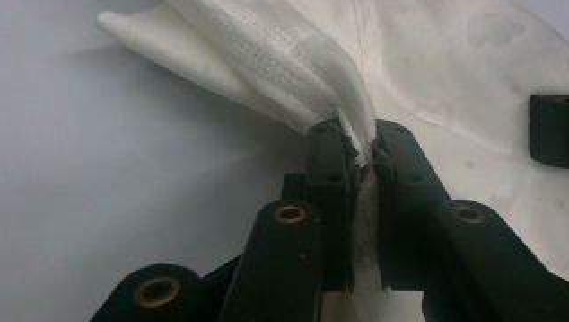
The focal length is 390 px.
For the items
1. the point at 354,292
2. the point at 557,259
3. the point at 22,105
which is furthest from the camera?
the point at 22,105

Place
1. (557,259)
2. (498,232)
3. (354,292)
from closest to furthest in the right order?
1. (498,232)
2. (354,292)
3. (557,259)

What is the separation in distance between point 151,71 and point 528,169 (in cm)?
13.8

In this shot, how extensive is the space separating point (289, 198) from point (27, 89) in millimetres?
115

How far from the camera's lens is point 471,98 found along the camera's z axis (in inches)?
4.82

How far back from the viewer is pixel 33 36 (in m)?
0.151

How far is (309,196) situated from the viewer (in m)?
0.079

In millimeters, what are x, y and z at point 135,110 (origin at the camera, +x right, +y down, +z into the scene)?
(-54, -18, 146)

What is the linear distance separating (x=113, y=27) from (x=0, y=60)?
0.051 m

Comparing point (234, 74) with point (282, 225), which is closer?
point (282, 225)

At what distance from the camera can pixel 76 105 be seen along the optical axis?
14.2cm

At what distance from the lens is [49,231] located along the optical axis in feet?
0.396

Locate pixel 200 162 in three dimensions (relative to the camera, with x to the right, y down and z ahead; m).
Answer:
(-0.030, 0.000, 0.142)

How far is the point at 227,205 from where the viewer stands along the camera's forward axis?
0.447 feet

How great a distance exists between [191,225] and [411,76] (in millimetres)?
91

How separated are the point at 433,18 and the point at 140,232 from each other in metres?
0.125

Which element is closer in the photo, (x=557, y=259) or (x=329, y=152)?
(x=329, y=152)

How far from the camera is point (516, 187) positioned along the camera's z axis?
0.359ft

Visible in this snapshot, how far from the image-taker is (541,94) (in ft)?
0.363

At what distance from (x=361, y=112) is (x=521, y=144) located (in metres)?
0.054

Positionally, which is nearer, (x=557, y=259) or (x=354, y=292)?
(x=354, y=292)

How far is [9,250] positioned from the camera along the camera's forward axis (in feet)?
0.381

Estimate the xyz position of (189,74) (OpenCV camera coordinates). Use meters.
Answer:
(-0.029, -0.027, 0.122)
